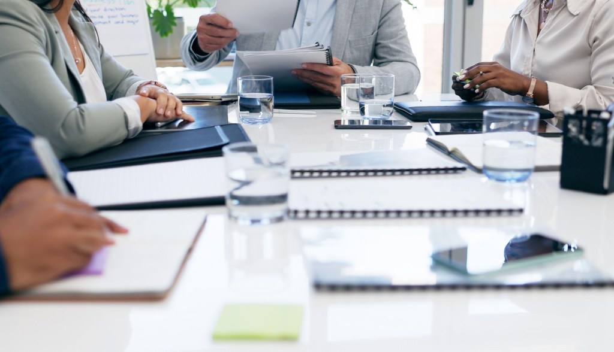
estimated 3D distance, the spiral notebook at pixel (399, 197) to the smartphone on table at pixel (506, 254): 0.219 meters
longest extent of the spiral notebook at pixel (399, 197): 0.291 meters
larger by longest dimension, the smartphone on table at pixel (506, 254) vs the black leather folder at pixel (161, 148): the black leather folder
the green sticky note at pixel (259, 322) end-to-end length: 0.079 meters
